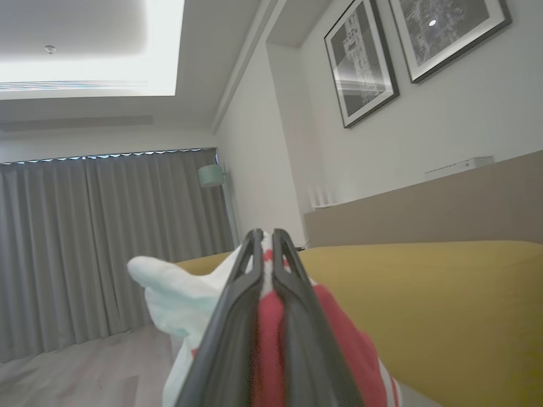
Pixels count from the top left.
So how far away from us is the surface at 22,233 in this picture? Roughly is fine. That's 279 cm.
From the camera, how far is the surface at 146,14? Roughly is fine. 199 cm.
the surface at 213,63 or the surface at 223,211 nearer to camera The surface at 213,63, I think.
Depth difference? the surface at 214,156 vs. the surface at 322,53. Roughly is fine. Close to 185 cm.
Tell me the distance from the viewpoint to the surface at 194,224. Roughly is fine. Looks like 350 cm.
